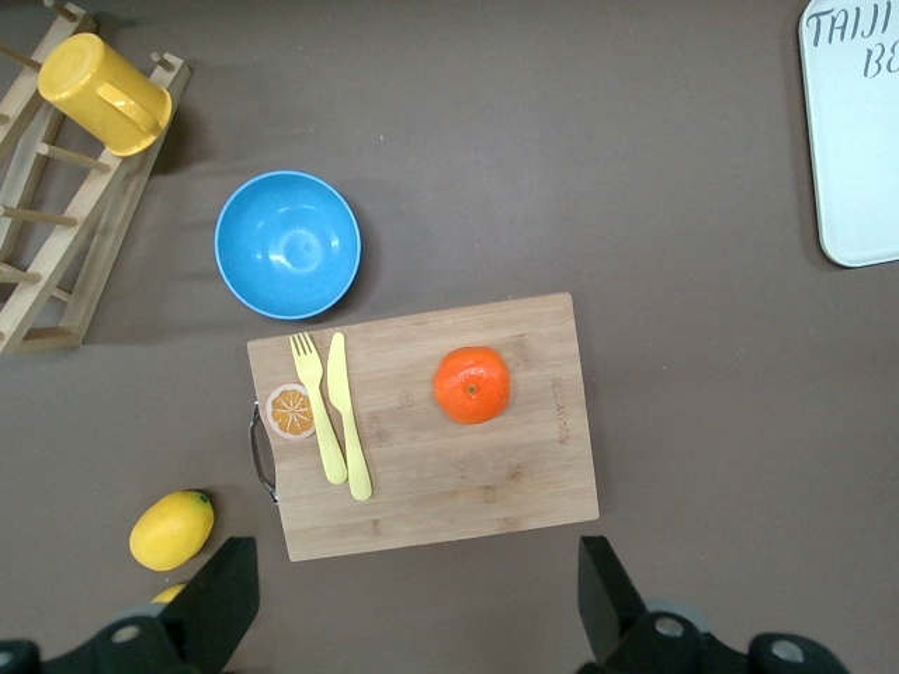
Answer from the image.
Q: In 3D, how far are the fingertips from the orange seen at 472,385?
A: 0.328 meters
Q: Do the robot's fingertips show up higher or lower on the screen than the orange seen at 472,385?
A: lower
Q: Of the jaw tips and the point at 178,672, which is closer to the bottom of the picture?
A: the point at 178,672
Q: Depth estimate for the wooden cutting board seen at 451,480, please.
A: 0.561 meters
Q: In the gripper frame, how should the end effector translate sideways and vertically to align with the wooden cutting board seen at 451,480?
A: right by 0.007 meters, then down by 0.114 meters
